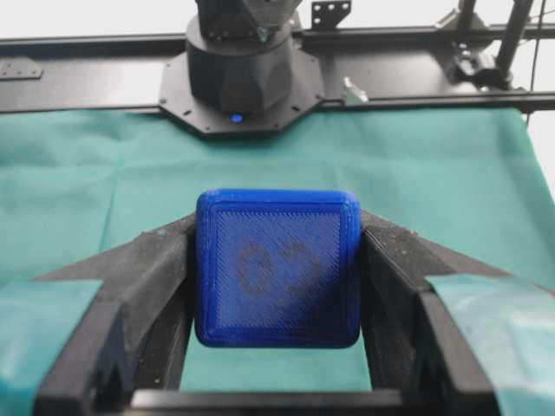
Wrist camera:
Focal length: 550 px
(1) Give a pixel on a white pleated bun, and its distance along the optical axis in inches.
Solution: No white pleated bun visible.
(2) Any black frame rail in view? Return a boolean.
Solution: True
